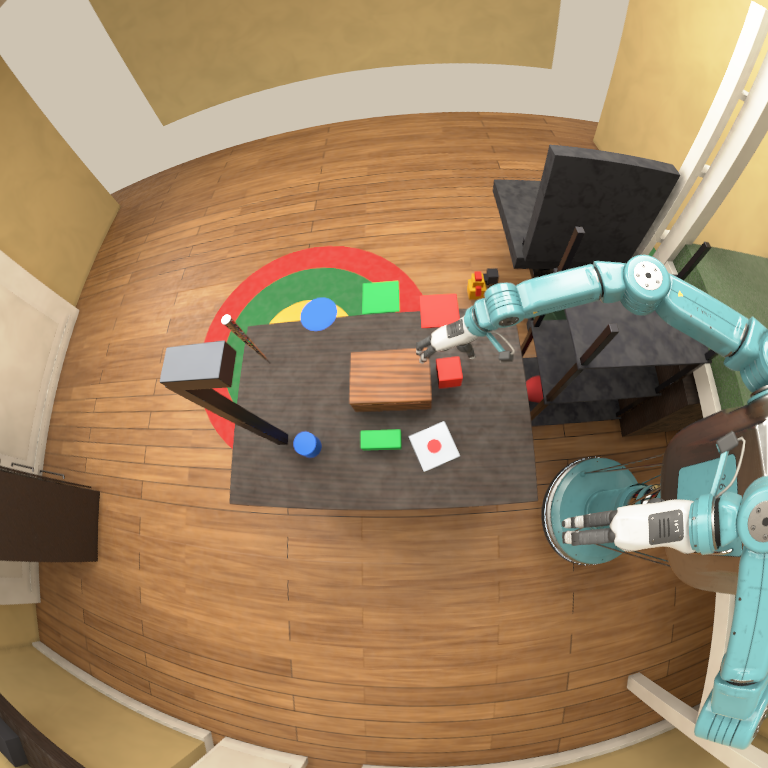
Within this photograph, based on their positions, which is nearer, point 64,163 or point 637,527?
point 637,527

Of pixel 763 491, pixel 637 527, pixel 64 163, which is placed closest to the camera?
pixel 763 491

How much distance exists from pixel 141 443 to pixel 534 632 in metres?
2.417

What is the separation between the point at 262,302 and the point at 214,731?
265.1cm

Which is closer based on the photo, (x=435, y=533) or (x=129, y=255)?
(x=435, y=533)

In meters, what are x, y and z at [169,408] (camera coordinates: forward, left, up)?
(1.948, 1.306, -0.149)

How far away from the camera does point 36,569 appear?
64.59 inches

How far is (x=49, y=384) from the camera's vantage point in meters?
2.083

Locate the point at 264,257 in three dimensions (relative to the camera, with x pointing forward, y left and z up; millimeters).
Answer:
(2235, 796, 843)

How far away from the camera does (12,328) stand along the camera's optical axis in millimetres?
1694

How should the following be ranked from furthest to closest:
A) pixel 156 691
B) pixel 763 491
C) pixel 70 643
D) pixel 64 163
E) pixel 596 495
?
pixel 64 163, pixel 70 643, pixel 156 691, pixel 596 495, pixel 763 491

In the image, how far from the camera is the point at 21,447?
5.739 feet

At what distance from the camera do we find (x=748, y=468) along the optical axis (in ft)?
1.303

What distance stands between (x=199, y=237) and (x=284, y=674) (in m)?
2.961

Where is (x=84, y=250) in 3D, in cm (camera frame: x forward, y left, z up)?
(248.8, 287.2, 128.0)

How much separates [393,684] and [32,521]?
2098mm

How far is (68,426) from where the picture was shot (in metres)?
2.031

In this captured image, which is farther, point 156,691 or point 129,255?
point 129,255

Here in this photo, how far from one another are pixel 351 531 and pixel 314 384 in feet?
3.008

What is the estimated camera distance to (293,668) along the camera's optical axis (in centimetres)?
138.2

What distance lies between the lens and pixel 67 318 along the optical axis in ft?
7.506

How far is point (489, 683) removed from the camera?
1257 mm

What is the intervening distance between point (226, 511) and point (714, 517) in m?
1.935
